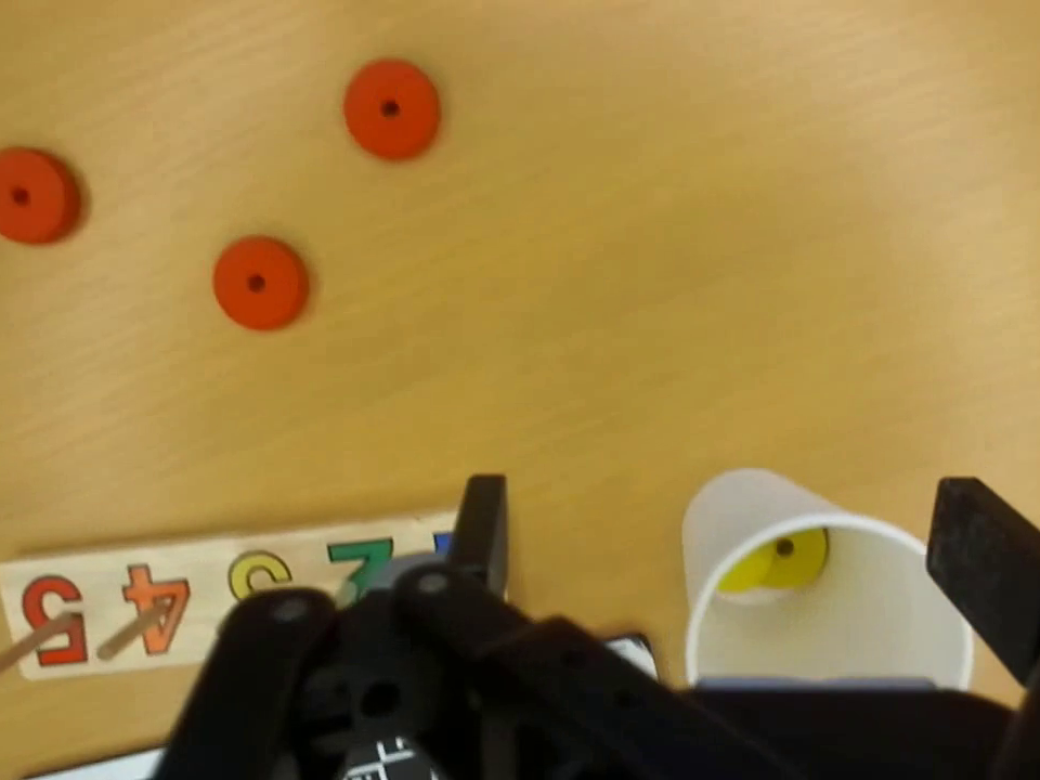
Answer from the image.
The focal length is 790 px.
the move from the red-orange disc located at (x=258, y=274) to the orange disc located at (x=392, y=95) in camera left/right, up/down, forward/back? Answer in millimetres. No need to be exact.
Right by 57 mm, up by 68 mm and back by 12 mm
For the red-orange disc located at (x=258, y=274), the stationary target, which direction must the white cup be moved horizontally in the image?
Left
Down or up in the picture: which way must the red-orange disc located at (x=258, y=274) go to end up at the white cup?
Down
